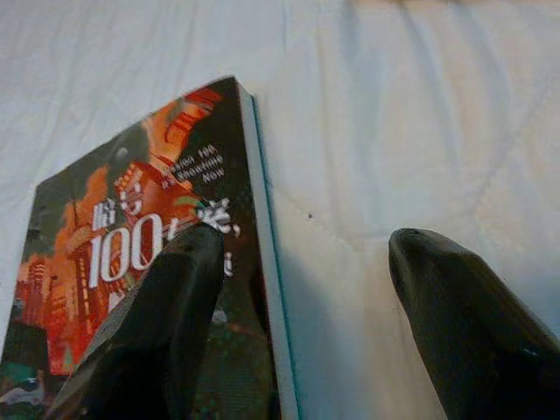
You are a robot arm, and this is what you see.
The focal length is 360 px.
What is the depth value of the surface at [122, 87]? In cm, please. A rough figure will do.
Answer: 24 cm
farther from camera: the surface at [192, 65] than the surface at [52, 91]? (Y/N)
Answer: N
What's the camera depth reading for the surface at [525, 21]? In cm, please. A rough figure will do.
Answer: 12 cm
